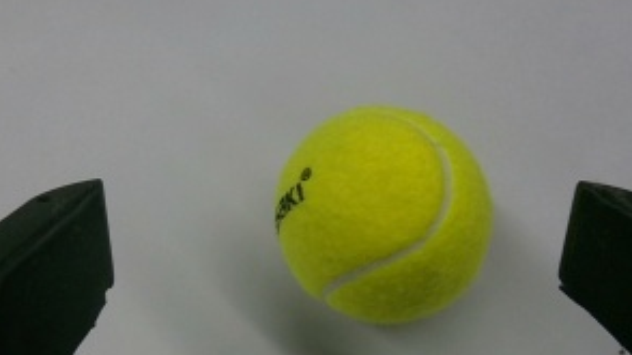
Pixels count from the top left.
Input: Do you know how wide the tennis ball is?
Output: Approximately 6.0 centimetres.
